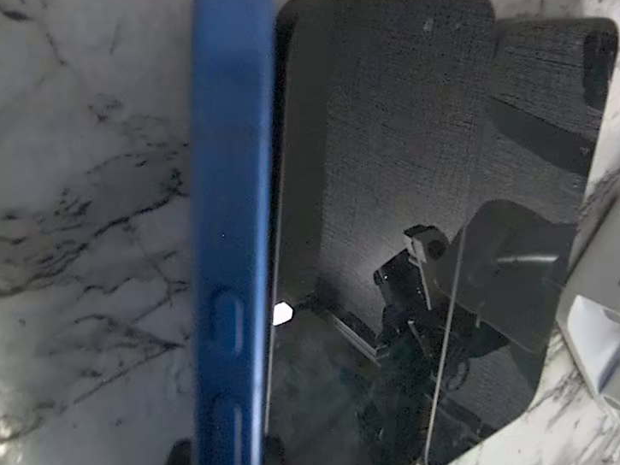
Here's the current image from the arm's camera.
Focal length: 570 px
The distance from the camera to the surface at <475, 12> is 15.0 centimetres.
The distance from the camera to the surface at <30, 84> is 9.0 centimetres.
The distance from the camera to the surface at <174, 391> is 13.8 centimetres.
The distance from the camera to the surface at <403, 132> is 14.8 centimetres.
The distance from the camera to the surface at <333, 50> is 12.2 centimetres.
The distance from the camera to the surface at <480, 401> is 22.9 centimetres.
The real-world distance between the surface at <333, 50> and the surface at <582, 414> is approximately 27.0 centimetres.
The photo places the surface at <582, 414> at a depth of 32.9 centimetres.
